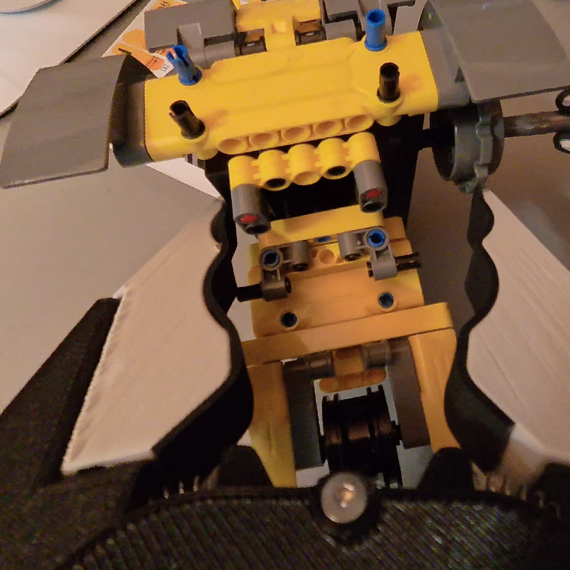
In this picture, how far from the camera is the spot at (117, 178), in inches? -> About 9.7 inches
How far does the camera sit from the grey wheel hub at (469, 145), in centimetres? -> About 10.7 centimetres
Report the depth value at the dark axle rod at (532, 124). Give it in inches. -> About 4.4 inches
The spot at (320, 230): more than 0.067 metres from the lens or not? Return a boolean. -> True
